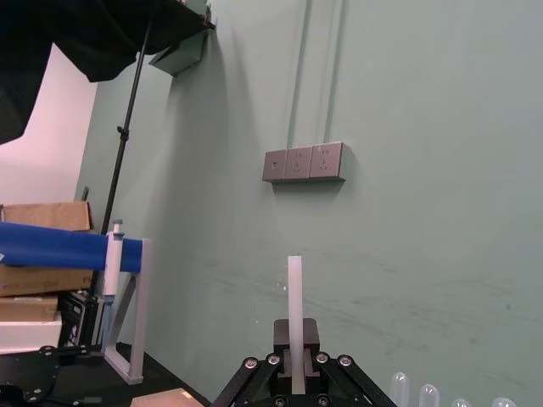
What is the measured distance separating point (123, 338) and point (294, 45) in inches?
52.14

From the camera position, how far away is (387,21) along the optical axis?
816 mm

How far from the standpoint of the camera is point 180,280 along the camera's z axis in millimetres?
1258

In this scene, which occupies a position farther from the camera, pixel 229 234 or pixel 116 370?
pixel 229 234

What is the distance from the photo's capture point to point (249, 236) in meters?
1.029

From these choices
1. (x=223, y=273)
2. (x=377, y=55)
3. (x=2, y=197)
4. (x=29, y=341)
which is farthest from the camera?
(x=2, y=197)

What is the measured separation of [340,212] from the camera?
81.5 centimetres

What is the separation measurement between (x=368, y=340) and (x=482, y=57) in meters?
0.618

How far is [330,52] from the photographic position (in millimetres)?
926

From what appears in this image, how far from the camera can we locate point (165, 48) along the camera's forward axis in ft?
4.361

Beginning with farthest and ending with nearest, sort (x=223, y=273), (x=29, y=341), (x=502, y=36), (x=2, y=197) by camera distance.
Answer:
(x=2, y=197) → (x=29, y=341) → (x=223, y=273) → (x=502, y=36)

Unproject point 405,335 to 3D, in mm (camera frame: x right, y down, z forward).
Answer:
(258, 251, 658)

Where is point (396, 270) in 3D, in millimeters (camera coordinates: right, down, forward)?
(253, 129, 694)

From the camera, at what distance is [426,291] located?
25.44 inches

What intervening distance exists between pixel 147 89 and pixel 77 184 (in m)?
1.137

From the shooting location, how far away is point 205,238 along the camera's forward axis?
3.898ft

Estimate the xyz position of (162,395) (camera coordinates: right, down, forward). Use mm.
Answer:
(-171, 285, 505)

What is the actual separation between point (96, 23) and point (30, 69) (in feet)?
0.900

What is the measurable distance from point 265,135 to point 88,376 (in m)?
0.773

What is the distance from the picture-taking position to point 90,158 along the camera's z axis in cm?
238.6

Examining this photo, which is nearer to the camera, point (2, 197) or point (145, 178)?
point (145, 178)

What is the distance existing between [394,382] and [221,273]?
87.3cm
